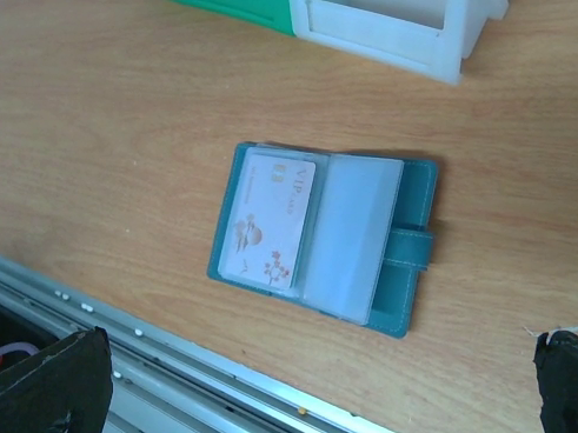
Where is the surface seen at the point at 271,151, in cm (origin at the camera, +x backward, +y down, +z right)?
(-32.7, -4.6, -1.2)

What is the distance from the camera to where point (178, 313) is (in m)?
0.369

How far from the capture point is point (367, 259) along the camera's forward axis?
0.846ft

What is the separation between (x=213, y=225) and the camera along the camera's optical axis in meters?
0.362

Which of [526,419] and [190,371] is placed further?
[190,371]

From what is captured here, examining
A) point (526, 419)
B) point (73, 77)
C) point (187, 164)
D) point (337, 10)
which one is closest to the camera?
point (526, 419)

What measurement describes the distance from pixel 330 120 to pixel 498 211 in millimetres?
128

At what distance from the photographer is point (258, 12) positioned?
322 millimetres

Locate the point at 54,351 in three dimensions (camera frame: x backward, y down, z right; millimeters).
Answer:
(-85, 24, -41)

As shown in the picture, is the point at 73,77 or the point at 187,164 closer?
the point at 187,164

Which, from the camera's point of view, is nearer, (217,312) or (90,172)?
(217,312)

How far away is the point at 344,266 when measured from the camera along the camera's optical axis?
0.887ft

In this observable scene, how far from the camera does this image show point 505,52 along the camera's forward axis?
0.260 meters

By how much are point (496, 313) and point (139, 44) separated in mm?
392

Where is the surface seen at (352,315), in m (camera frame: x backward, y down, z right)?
(-0.259, 0.055, 0.036)

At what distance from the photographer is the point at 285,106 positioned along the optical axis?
34.2 cm

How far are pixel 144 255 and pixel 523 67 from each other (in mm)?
317

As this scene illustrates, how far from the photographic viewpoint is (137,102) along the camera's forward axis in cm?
43.5

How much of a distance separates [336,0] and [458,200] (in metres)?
0.160

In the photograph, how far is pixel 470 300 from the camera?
25.4 centimetres

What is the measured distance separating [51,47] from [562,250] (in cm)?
55.2

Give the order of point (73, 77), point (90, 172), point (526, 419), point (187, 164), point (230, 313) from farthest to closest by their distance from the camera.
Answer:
point (73, 77) > point (90, 172) > point (187, 164) > point (230, 313) > point (526, 419)

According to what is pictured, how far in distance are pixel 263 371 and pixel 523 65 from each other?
254mm
